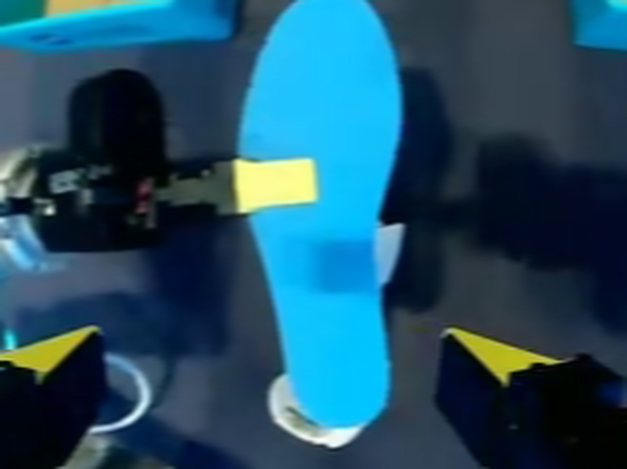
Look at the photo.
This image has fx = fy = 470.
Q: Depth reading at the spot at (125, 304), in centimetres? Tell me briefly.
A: About 63.7cm from the camera.
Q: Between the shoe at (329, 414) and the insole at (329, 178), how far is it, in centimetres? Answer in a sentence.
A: I get 13.7cm.
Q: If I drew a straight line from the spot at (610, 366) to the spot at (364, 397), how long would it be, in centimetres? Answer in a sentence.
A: My estimate is 40.0cm.
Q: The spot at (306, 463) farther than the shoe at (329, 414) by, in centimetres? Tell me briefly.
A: By about 33.2cm.
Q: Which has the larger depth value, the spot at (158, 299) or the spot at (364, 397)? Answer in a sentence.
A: The more distant is the spot at (158, 299).
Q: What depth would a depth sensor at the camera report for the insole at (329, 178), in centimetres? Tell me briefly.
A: Close to 23.9cm.
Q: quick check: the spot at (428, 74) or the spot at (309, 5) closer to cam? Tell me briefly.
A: the spot at (309, 5)
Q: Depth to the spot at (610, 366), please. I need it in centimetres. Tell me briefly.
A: 46.6cm, roughly.
